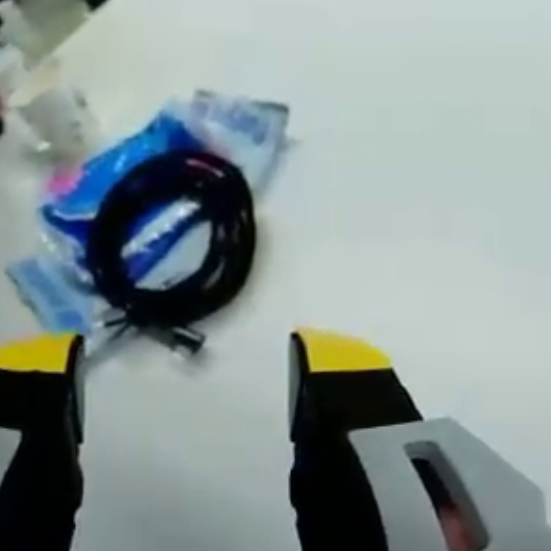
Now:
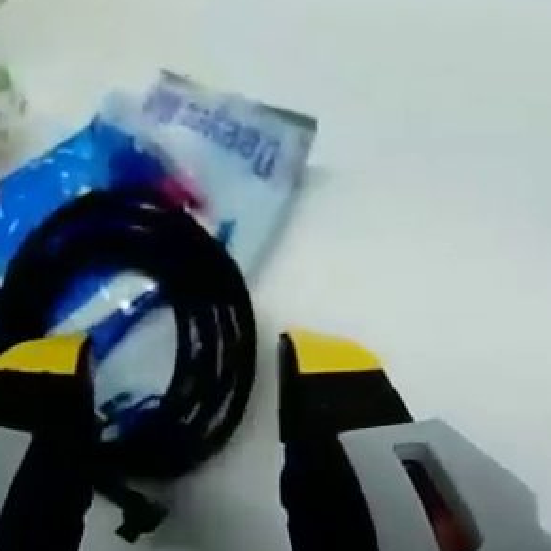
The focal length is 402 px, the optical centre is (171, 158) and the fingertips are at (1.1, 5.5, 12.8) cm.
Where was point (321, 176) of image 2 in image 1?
[298, 143]
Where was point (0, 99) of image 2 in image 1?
[80, 112]
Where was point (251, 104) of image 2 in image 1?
[251, 102]
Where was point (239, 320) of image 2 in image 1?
[247, 216]
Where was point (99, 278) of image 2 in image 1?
[160, 207]
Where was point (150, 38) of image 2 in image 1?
[185, 65]
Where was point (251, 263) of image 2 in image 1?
[254, 187]
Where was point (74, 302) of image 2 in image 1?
[141, 226]
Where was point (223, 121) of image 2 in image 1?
[235, 114]
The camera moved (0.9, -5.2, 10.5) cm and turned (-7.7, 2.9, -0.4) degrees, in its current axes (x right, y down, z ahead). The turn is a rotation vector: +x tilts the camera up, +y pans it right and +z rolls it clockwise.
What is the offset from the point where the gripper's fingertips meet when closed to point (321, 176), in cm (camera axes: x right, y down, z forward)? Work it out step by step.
In image 1: (298, 143)
Lens distortion: small
Corrected for the turn = (298, 143) rotated by (7.7, -2.9, 0.4) degrees = (278, 90)
Parallax in y = 90 − 176 = -86 px
Pixels from centre = 90 − 158 = -68 px
Depth = (focal length × move down − pixels from centre × move ahead) / parallax = (402 × (-5.2) − (-68) × 10.5) / (-86) = (-2090.4 − (-714)) / (-86) = -1376.4 / (-86) = 16.0 cm
Right of the camera ≈ 6.3 cm
Down from the camera ≈ 0.7 cm
Offset = (right, down, depth) − fingertips = (6.3, 0.7, 16.0) − (1.1, 5.5, 12.8) = (5.2, -4.8, 3.2) cm
Between the fingers? no
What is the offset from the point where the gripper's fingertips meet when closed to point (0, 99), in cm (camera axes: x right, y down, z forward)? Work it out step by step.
In image 1: (80, 112)
Lens distortion: too large to triangulate
Estimated depth ≈ 24.2 cm
Right of the camera ≈ -11.1 cm
Down from the camera ≈ -3.9 cm
Offset = (right, down, depth) − fingertips = (-11.1, -3.9, 24.2) − (1.1, 5.5, 12.8) = (-12.2, -9.4, 11.4) cm
Between the fingers? no
